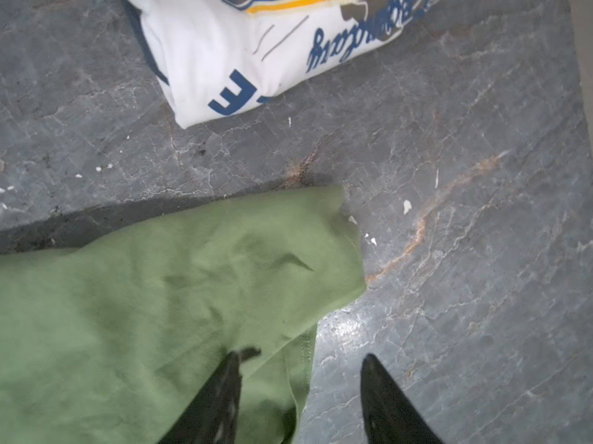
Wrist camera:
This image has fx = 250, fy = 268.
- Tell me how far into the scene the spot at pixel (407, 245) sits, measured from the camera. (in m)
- Approx. 0.205 meters
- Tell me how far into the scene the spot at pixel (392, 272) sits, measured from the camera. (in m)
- Approx. 0.205 meters
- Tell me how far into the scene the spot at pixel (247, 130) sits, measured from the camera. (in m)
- Approx. 0.184 meters
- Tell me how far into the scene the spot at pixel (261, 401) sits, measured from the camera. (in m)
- Approx. 0.188 meters
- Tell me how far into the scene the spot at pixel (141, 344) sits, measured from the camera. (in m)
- Approx. 0.164 meters
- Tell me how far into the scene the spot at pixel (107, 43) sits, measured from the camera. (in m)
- Approx. 0.170 meters
